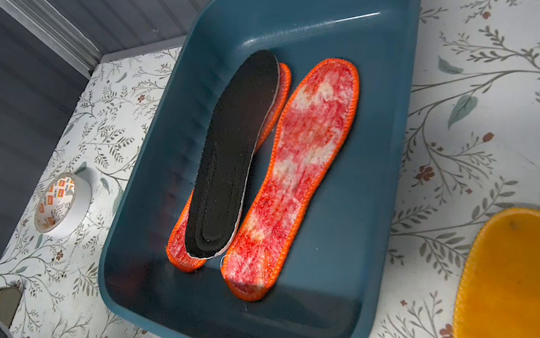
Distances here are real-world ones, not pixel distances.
Query: Any idea how far pixel column 449, row 242 is from pixel column 294, row 227? Round it. Spell it out.
Result: twelve centimetres
Query: Any idea how far pixel column 166, row 281 is from pixel column 325, row 17? Round it. Spell it out.
Result: thirty-two centimetres
Query: Any idea how far pixel column 19, row 333 is from pixel column 403, row 247? Round it. Spell it out.
Result: forty-eight centimetres
Query: which one closer to camera, pixel column 294, row 227 or pixel column 325, row 17?
Result: pixel column 294, row 227
Query: Assess if pixel column 144, row 191 is at a larger distance from the camera than pixel column 19, row 333. Reply YES or NO.
Result: NO
Query: Depth estimate for pixel column 166, row 281, please. Round it. Spell it out.
Result: thirty-three centimetres
Query: What is the depth value of pixel column 403, row 247? Round it. Spell it out.
Result: twenty-six centimetres
